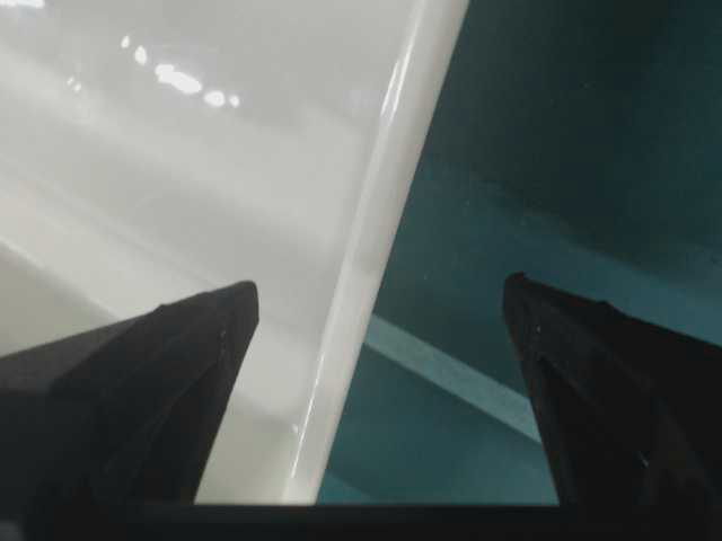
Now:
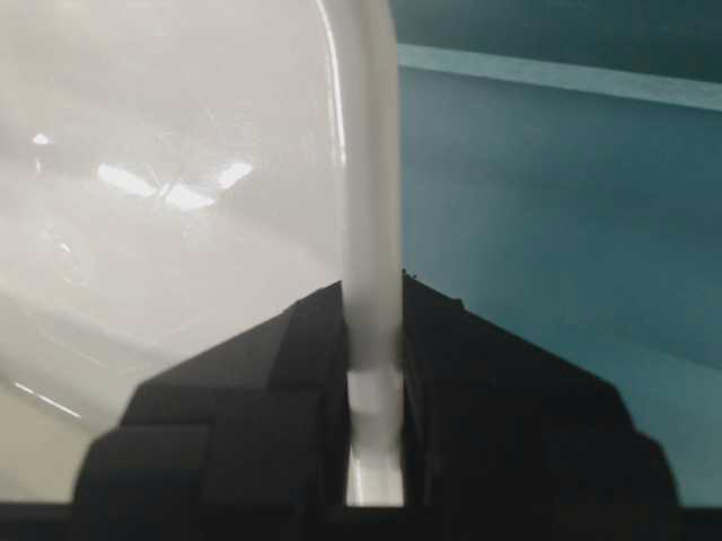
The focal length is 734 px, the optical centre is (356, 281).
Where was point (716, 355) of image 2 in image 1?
out of view
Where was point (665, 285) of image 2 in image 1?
out of view
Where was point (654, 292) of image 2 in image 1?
out of view
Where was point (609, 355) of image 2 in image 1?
out of view
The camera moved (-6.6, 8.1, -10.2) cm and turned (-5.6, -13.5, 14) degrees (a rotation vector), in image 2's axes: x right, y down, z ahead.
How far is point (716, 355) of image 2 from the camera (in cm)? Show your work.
Same point in image 1: out of view, so can't triangulate
Depth by eye ≈ 38.6 cm
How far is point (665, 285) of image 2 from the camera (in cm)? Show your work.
Same point in image 1: out of view, so can't triangulate
Depth by eye ≈ 38.0 cm
